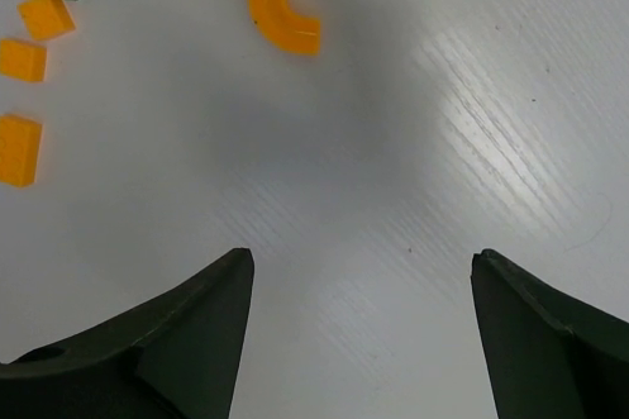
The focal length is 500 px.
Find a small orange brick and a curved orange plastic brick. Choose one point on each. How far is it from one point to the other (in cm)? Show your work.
Small orange brick: pixel (47, 18), depth: about 21.7 cm
Curved orange plastic brick: pixel (294, 33), depth: about 22.0 cm
Difference in the image plane: about 10.9 cm
Depth difference = 22.0 - 21.7 = 0.3 cm
Straight-line distance = sqrt(difference in the image plane^2 + depth difference^2) = sqrt(10.9^2 + 0.3^2) = 10.9 cm
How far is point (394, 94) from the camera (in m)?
0.232
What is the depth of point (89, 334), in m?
0.087
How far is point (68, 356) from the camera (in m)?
0.073
